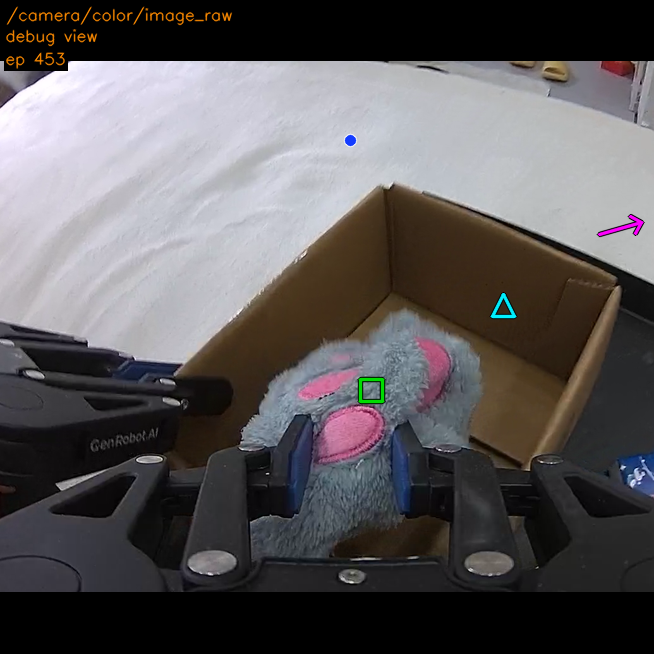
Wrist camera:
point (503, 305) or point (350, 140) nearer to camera point (503, 305)
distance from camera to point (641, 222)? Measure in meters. 0.388 meters
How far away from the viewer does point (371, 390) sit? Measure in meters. 0.138 meters
